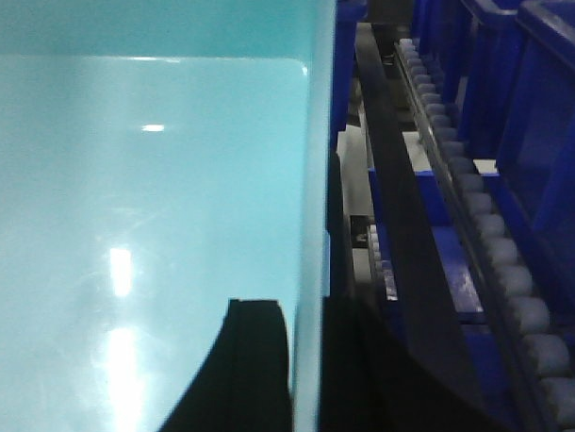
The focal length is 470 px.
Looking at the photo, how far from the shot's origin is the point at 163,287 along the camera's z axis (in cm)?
20.3

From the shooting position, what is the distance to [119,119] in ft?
0.68

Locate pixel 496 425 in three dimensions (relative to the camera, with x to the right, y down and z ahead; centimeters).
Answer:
(3.0, 3.0, 6.7)

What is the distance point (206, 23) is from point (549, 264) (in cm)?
33.9

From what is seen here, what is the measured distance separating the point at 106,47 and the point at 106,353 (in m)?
0.14

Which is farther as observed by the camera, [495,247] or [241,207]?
[495,247]

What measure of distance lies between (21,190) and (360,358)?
0.17 metres

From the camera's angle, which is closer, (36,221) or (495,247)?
(36,221)

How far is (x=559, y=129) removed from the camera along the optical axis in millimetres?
369

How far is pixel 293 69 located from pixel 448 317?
212 millimetres

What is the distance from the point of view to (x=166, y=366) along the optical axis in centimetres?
19.6

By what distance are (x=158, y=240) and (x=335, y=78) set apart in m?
0.33

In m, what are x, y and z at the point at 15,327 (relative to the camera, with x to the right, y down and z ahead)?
(-0.112, 0.046, 0.196)

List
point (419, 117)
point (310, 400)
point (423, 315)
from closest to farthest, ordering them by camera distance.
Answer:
1. point (310, 400)
2. point (423, 315)
3. point (419, 117)

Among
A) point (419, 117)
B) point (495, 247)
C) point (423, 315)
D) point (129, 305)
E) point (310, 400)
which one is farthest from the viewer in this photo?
point (419, 117)

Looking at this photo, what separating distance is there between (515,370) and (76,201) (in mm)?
323

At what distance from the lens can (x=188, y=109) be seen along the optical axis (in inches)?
8.20

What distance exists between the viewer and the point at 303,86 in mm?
217

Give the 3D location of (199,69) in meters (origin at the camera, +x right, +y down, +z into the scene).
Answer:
(-0.040, -0.067, 0.214)

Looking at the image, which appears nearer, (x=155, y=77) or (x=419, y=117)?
(x=155, y=77)

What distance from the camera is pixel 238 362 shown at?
0.288 ft

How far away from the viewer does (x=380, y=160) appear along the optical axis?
484mm

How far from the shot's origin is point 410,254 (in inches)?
14.91
